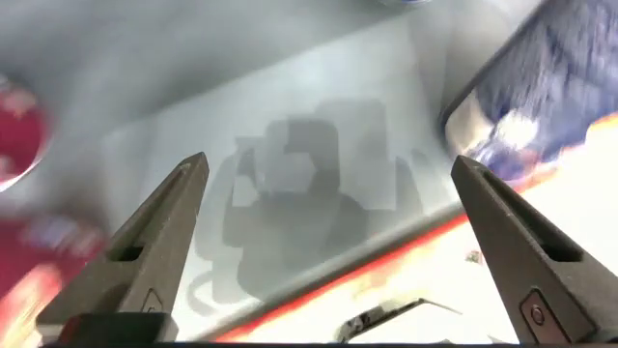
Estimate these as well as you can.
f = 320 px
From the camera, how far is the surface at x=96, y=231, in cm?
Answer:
18.1 centimeters
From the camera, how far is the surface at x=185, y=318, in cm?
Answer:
16.8 centimeters
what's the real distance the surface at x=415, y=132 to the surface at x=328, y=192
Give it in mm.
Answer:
68 millimeters
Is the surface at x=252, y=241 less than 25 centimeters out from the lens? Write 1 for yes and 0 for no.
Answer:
1
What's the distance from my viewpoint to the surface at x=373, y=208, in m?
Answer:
0.184 meters
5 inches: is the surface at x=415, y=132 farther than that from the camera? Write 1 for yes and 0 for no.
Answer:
1
